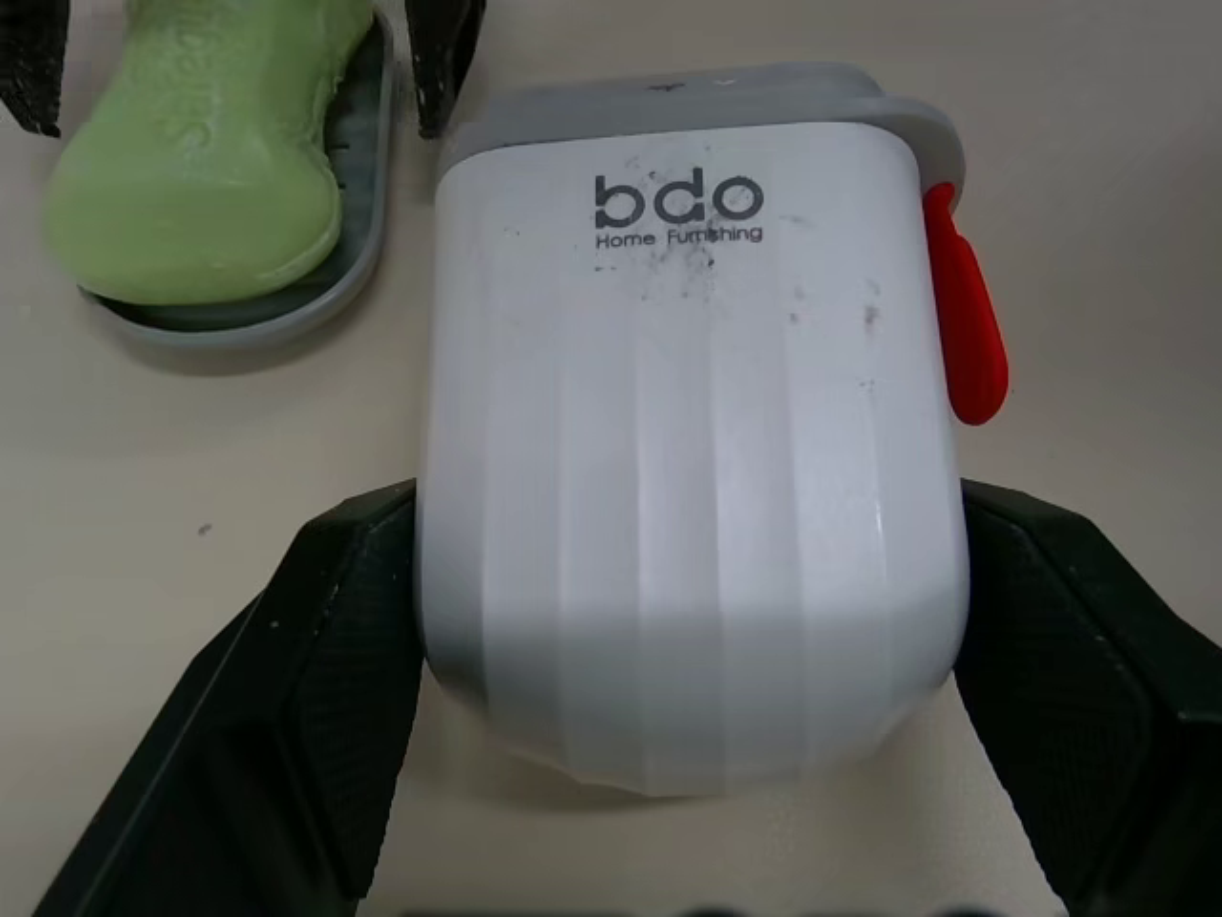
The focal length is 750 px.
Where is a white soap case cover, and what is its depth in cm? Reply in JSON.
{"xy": [686, 478], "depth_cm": 7.3}
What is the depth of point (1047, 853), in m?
0.070
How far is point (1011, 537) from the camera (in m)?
0.074
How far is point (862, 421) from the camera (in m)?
0.074
